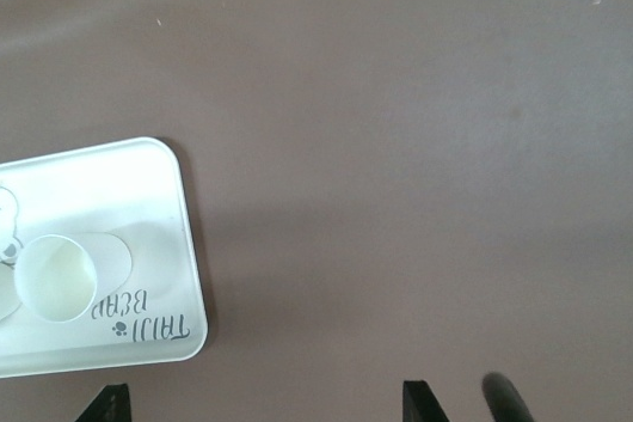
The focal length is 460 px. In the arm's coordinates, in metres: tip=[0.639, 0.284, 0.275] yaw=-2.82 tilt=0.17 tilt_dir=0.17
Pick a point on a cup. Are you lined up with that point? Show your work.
Cup: at (67, 273)
Going straight down, the gripper lands at: (332, 257)
Offset right in the image ~ -0.260 m
Offset up in the image ~ -0.015 m
Image right, in the arm's axes = (cos(yaw), sin(yaw)) = (cos(-2.82), sin(-2.82)) = (-0.949, -0.316)
Image up, in the arm's axes = (-sin(yaw), cos(yaw)) = (0.316, -0.949)
Move = offset right * image right + offset up * image up = -0.260 * (-0.949, -0.316) + (-0.015) * (0.316, -0.949) = (0.242, 0.096) m
New position = tip + move = (0.639, 0.284) + (0.242, 0.096) = (0.881, 0.380) m
Distance to move = sqrt(0.242**2 + 0.096**2) = 0.260 m
Lined up (within 0.02 m)? 0.260 >= 0.02, so no
